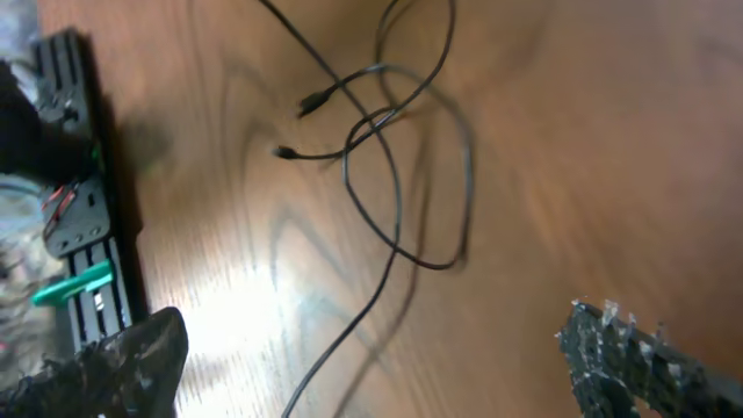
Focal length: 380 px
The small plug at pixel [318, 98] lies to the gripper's left.
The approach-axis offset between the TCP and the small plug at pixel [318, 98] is 0.359 meters.
